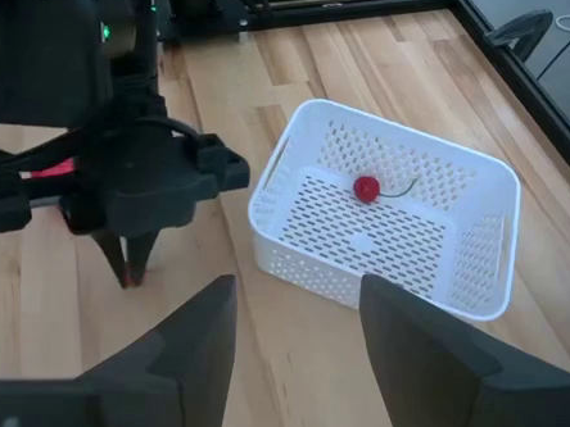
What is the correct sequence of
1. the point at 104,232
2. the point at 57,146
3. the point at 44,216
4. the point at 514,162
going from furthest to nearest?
1. the point at 514,162
2. the point at 44,216
3. the point at 104,232
4. the point at 57,146

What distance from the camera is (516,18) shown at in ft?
1.748

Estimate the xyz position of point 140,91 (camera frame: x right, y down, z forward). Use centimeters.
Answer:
(-8.4, -7.1, 23.7)

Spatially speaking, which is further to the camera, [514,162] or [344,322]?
[514,162]

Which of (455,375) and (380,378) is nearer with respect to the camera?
(455,375)

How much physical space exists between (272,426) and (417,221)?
229 mm

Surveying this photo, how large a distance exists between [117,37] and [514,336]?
1.239ft

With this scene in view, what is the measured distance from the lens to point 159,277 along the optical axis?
14.06 inches

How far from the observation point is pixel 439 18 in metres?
0.587

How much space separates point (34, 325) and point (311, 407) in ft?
0.758

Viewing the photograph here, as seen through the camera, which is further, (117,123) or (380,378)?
(117,123)

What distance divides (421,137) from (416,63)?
0.730ft

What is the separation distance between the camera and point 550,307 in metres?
0.384

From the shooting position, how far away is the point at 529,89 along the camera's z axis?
1.666ft

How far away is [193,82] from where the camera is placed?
0.479 metres

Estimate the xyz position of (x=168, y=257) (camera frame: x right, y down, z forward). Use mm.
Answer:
(-105, 39, 368)

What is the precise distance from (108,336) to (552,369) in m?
0.330

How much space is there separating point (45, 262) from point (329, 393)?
264 mm

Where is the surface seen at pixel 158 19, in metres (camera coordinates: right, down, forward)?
(-0.154, -0.234, 0.496)

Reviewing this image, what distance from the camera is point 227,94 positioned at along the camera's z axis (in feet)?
1.559

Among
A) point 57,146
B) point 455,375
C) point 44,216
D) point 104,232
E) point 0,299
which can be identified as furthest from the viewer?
point 44,216

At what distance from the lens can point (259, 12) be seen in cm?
52.5

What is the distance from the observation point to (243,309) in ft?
1.151
